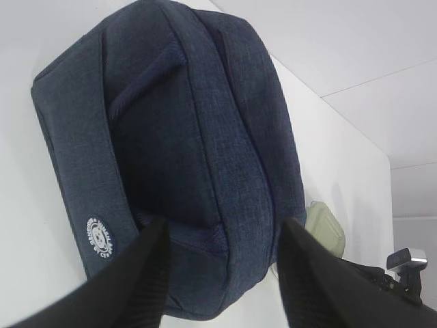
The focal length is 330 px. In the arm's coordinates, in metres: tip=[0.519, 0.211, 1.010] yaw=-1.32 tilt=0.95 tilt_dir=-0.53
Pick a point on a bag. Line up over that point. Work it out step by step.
Bag: at (178, 151)
Going straight down, the gripper lands at: (20, 239)
Offset right in the picture ≈ 0.032 m
Offset up in the picture ≈ 0.053 m
Picture right, in the arm's axes = (cos(yaw), sin(yaw)) = (cos(-1.32), sin(-1.32)) = (0.248, -0.969)
Picture up, in the arm's axes = (-sin(yaw), cos(yaw)) = (0.969, 0.248)
Move = offset right · picture right + offset up · picture up = 0.032 · (0.248, -0.969) + 0.053 · (0.969, 0.248) = (0.059, -0.018) m
New position = tip + move = (0.519, 0.211) + (0.059, -0.018) = (0.578, 0.193) m
Length of the move = √(0.059² + (-0.018)²) = 0.062 m
Already lined up (within 0.02 m)? 0.062 ≥ 0.02, so no
